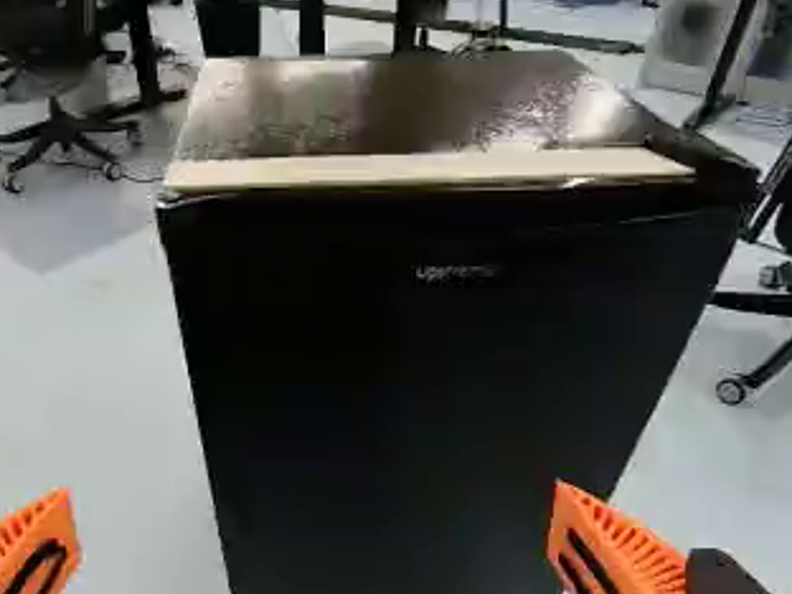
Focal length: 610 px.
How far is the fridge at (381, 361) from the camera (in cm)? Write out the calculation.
Actual size ≈ 46.1 cm
Edges: (189, 369), (684, 350)
Size in pixels = √((684 - 189)² + (369 - 350)²) = 495 px
Depth = focal length · actual size / size in pixels = 610 · 46.1 / 495 = 56.8 cm
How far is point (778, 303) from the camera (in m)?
1.518
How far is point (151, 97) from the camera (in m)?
3.171
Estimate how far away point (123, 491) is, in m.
1.238
